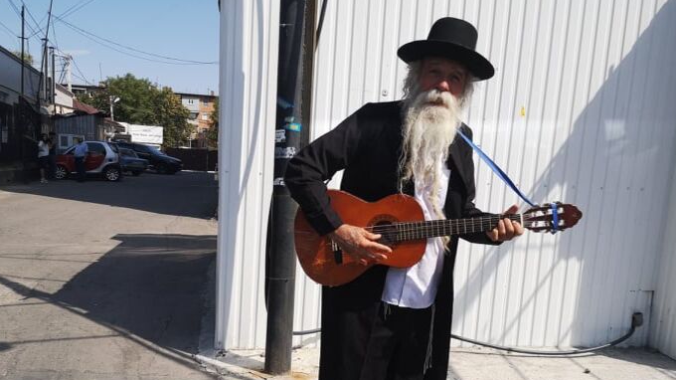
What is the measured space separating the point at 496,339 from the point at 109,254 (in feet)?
17.5

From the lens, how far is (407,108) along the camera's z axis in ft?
6.59

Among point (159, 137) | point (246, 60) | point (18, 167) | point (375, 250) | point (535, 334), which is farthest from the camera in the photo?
point (159, 137)

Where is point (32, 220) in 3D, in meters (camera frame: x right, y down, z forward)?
(-5.78, 0.57, 9.11)

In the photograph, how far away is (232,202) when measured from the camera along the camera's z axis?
349 cm

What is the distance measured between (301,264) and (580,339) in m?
3.05

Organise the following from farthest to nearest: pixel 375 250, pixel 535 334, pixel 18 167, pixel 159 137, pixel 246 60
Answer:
pixel 159 137
pixel 18 167
pixel 535 334
pixel 246 60
pixel 375 250

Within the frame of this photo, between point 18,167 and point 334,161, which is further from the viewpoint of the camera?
point 18,167

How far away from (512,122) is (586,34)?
0.89 m

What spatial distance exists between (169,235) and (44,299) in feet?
12.7

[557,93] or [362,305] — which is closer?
[362,305]

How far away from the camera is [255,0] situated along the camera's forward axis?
11.0 feet

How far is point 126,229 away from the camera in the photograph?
884 centimetres

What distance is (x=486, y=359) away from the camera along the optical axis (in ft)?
12.5

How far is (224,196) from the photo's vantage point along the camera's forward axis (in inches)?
137

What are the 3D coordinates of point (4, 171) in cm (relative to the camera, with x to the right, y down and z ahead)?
(-1020, -56, 1472)

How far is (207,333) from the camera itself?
13.2 ft

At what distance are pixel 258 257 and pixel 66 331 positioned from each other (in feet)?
5.96

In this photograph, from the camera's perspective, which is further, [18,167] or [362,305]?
[18,167]

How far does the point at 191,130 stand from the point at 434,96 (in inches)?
2657

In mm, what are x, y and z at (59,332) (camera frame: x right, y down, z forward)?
(-2284, 1169, 3941)

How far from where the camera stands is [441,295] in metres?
2.08

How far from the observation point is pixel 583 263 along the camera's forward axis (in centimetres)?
391
